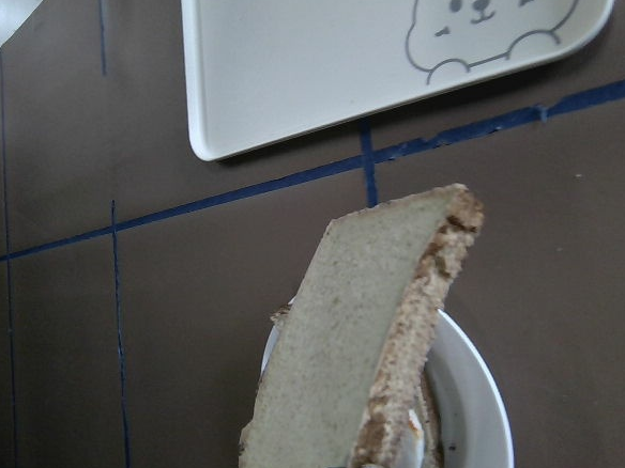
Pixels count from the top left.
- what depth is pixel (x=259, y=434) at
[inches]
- about 6.8 inches
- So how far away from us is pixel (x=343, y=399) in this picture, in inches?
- about 5.8 inches
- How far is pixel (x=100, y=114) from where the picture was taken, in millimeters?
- about 669 millimeters
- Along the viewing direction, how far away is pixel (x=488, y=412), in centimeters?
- about 29.0 centimeters
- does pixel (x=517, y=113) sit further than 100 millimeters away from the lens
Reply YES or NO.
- YES
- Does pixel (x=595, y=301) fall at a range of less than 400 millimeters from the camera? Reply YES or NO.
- YES
